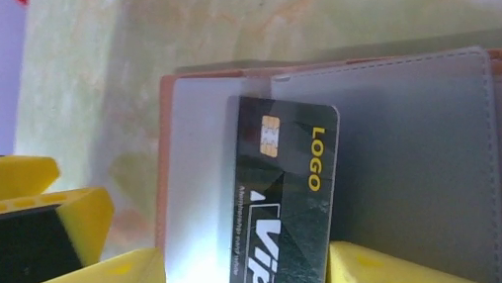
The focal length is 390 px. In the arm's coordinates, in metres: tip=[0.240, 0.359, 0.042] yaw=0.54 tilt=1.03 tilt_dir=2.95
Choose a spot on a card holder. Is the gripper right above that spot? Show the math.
Card holder: pixel (402, 151)
Going straight down, the gripper lands at: (281, 256)
Offset right in the image ≈ 0.028 m
Offset up in the image ≈ 0.025 m
Image right, in the arm's axes = (cos(yaw), sin(yaw)) = (cos(0.54), sin(0.54)) = (0.858, 0.514)
Image up, in the arm's axes = (-sin(yaw), cos(yaw)) = (-0.514, 0.858)
Move = offset right × image right + offset up × image up = 0.028 × (0.858, 0.514) + 0.025 × (-0.514, 0.858) = (0.011, 0.036) m
New position = tip + move = (0.240, 0.359) + (0.011, 0.036) = (0.251, 0.395) m
Length of the move = √(0.011² + 0.036²) = 0.038 m
Lined up (within 0.02 m)? 0.038 ≥ 0.02, so no
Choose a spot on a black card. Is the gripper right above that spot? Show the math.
Black card: pixel (282, 211)
Going straight down, the gripper lands at: (281, 256)
Offset right in the image ≈ 0.001 m
Offset up in the image ≈ 0.011 m
Image right, in the arm's axes = (cos(yaw), sin(yaw)) = (cos(0.54), sin(0.54)) = (0.858, 0.514)
Image up, in the arm's axes = (-sin(yaw), cos(yaw)) = (-0.514, 0.858)
Move = offset right × image right + offset up × image up = 0.001 × (0.858, 0.514) + 0.011 × (-0.514, 0.858) = (-0.005, 0.010) m
New position = tip + move = (0.240, 0.359) + (-0.005, 0.010) = (0.235, 0.369) m
Length of the move = √((-0.005)² + 0.010²) = 0.011 m
Lined up (within 0.02 m)? 0.011 < 0.02, so yes
